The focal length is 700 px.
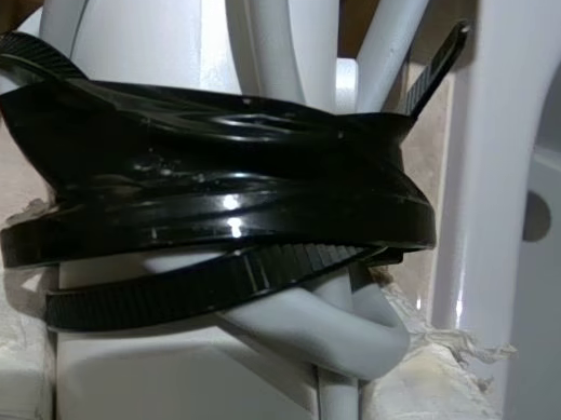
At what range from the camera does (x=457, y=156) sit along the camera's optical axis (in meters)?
0.661

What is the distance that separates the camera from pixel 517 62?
693 mm

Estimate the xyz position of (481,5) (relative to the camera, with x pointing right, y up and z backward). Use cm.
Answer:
(17.3, 18.0, -68.9)

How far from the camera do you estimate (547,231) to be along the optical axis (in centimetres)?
110.8

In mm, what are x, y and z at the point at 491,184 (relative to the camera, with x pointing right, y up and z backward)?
(177, 20, -658)

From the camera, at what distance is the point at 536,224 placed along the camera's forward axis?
1088 millimetres

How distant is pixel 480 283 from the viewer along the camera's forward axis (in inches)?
24.97

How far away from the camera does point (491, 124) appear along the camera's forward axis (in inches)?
26.37

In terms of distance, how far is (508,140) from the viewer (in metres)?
0.673

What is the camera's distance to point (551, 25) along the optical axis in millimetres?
715

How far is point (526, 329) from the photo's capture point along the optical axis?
106.9 cm

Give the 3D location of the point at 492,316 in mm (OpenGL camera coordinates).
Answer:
(174, -93, -633)
